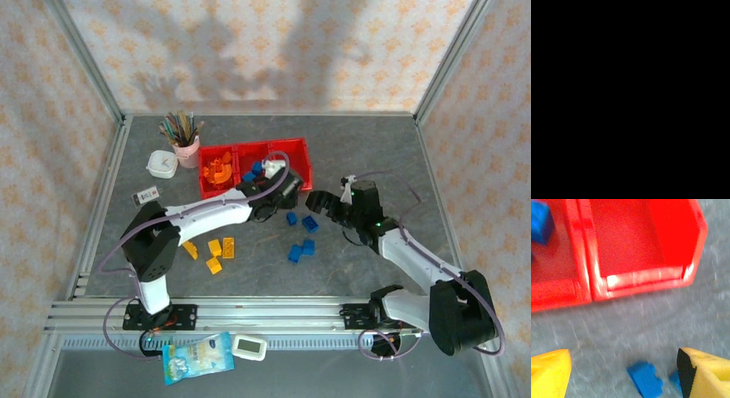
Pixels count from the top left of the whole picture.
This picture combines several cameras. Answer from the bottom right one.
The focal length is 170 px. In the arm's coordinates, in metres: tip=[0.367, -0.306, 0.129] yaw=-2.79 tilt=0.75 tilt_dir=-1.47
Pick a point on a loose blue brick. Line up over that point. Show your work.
Loose blue brick: at (645, 379)
Where the gripper would land: (602, 349)
Gap right in the picture ≈ 0.040 m
Gap up in the picture ≈ -0.028 m
Picture right, in the arm's axes = (cos(yaw), sin(yaw)) = (cos(-2.79), sin(-2.79)) = (-0.939, -0.344)
Picture up, in the arm's axes = (-sin(yaw), cos(yaw)) = (0.344, -0.939)
Move = gap right * picture right + gap up * picture up = 0.040 * (-0.939, -0.344) + (-0.028) * (0.344, -0.939) = (-0.047, 0.013) m
Target = tip + move = (0.367, -0.306) + (-0.047, 0.013) = (0.320, -0.293) m
Length of the move = sqrt((-0.047)^2 + 0.013^2) = 0.049 m
Already lined up (within 0.02 m)? 0.049 >= 0.02, so no
